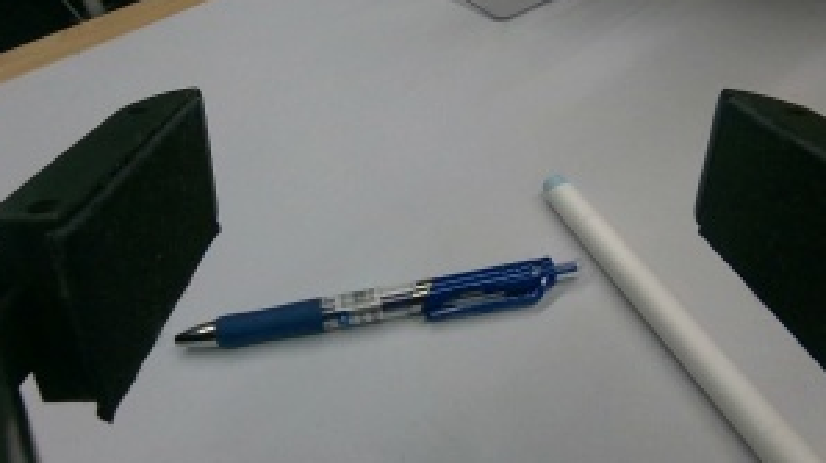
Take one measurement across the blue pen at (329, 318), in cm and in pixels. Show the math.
True span: about 14.8 cm
Endpoints: (184, 344), (577, 274)
Span in the image = sqrt((577 - 184)^2 + (344 - 274)^2) = 399 px
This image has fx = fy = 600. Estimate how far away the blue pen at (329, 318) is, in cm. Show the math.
Depth = focal length * true span / span in the image = 600 * 14.8 / 399 = 22.3 cm
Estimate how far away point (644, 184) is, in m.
0.262
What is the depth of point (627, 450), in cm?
17.8
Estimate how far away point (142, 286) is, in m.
0.080
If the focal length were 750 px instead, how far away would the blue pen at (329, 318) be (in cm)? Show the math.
Depth = focal length * true span / span in the image = 750 * 14.8 / 399 = 27.8 cm
